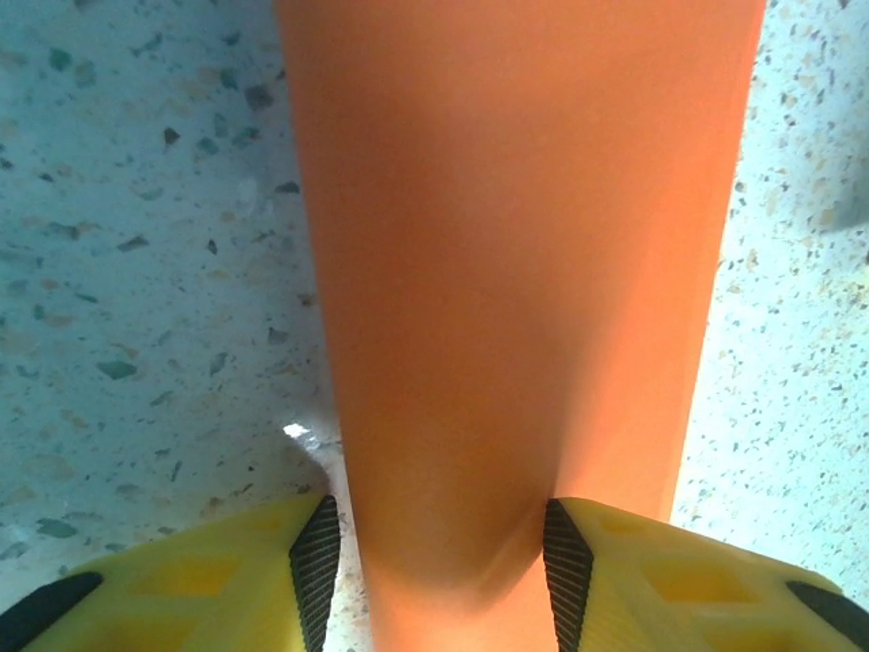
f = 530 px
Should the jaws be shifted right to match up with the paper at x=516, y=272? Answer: yes
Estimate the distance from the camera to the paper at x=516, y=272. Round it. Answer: Around 3 in.
